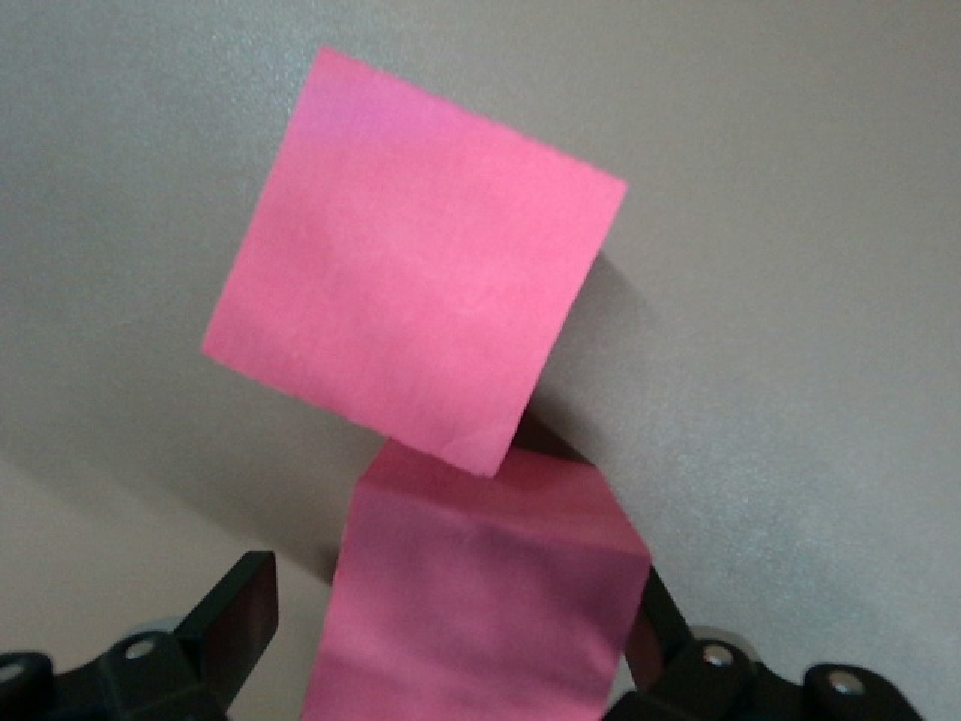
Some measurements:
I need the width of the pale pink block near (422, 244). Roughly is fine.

0.06 m.

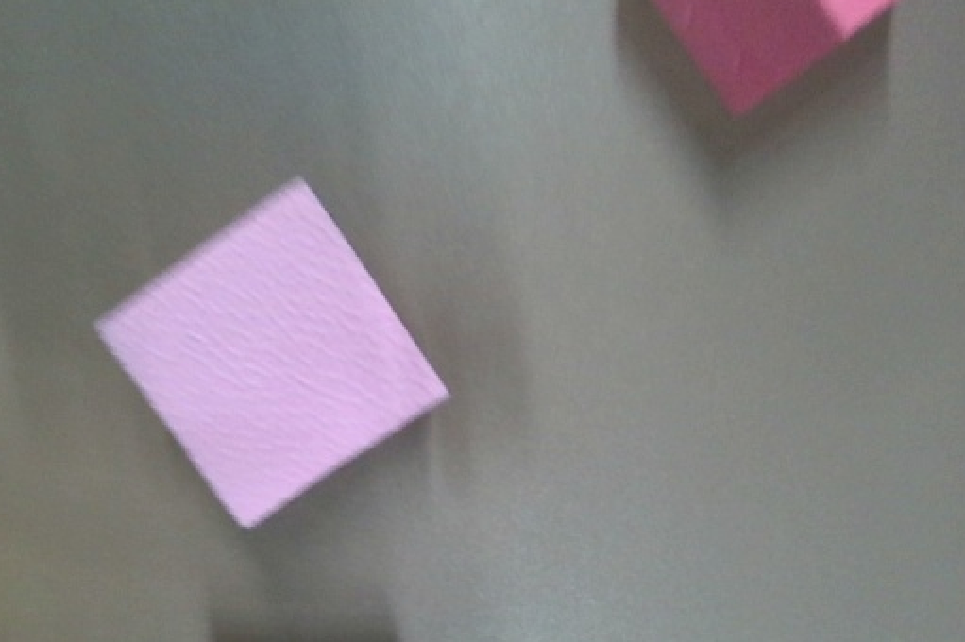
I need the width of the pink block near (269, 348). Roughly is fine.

0.06 m.

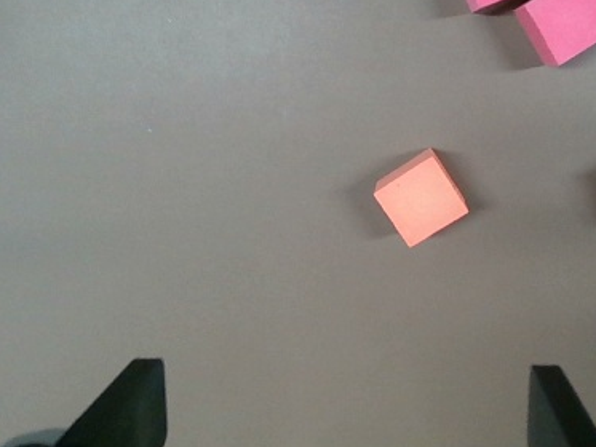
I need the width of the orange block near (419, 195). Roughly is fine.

0.06 m.

